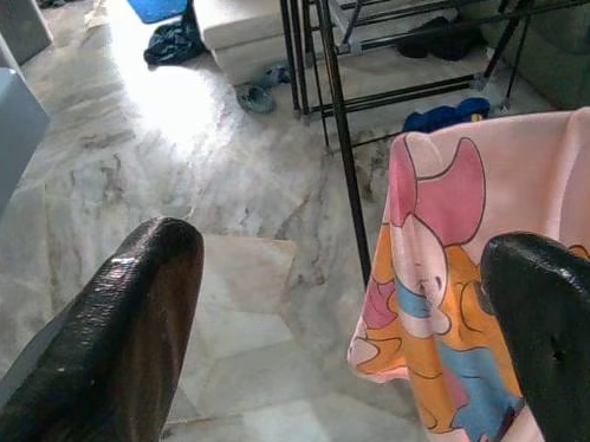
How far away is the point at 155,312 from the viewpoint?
0.238 ft

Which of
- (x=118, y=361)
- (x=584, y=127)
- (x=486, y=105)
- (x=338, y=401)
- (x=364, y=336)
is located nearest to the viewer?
(x=118, y=361)

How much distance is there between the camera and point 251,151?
1293 mm

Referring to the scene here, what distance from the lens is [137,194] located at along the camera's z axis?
124.9 cm

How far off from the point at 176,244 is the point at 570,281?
2.54 inches

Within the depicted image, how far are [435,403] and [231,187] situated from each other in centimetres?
88.6

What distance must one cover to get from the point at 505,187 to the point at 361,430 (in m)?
0.642

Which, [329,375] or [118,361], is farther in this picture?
[329,375]

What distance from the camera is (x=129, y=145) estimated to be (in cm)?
139.7

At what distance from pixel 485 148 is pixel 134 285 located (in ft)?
0.743

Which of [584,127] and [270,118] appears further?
[270,118]

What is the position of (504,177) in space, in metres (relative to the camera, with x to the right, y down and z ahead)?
(0.113, -0.023, 0.253)

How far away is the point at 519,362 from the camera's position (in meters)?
0.086

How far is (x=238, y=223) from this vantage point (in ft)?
3.708

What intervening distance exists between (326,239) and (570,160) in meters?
0.838

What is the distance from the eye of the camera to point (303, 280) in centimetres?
99.4

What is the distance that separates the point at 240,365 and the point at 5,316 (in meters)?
0.542

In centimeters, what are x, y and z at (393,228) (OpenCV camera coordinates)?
(6.6, 0.5, 31.9)

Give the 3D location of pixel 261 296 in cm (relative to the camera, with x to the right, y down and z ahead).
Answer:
(-6.7, 15.4, 98.7)

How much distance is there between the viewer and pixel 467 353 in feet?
1.121

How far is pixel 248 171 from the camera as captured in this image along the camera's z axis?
1244 millimetres

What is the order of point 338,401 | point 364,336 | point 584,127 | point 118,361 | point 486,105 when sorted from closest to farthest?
point 118,361 → point 584,127 → point 364,336 → point 338,401 → point 486,105

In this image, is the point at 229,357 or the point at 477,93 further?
the point at 477,93
